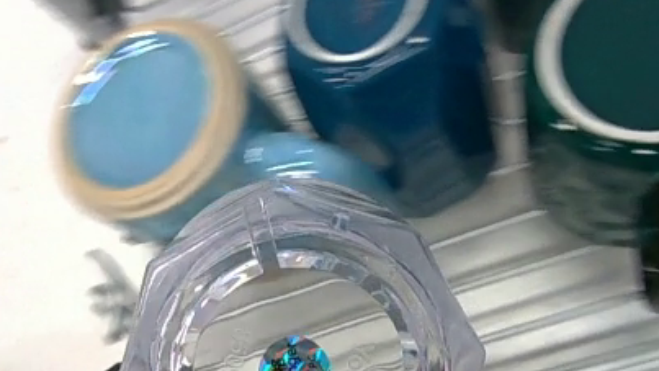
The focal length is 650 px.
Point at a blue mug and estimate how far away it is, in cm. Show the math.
Location: (383, 33)
Edges: (303, 106), (483, 46)
Span in the image = √((483 - 303)² + (106 - 46)²) = 190 px
Physical span ≈ 6.7 cm
Distance from the camera = focal length × physical span / span in the image = 650 × 6.7 / 190 = 22.9 cm
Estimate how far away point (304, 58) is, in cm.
21.9
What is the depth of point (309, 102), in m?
0.231
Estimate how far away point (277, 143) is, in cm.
23.3
